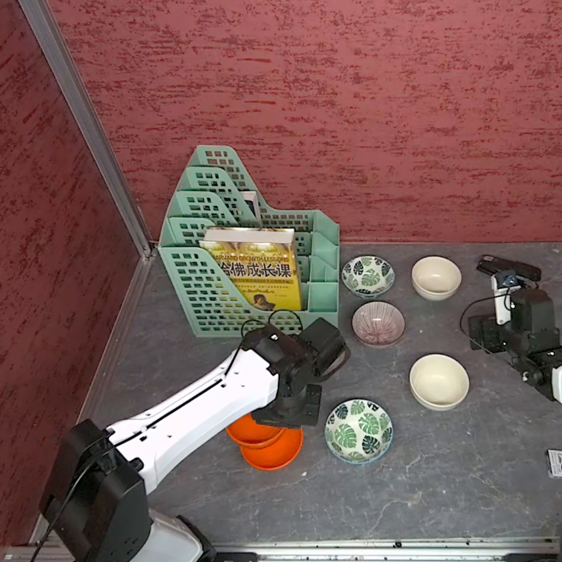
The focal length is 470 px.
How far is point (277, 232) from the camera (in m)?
0.879
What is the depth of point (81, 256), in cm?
98.6
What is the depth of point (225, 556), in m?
0.770
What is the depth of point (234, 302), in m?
0.959
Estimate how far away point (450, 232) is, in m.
1.243
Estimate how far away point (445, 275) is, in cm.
112.8
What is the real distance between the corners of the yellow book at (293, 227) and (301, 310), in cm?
20.1
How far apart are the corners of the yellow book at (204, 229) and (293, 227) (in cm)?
16.7
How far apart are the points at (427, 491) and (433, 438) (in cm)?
10.0
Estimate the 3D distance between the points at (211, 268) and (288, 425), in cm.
33.7
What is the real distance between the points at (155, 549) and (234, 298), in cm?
49.1
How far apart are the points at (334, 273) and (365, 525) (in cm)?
54.8
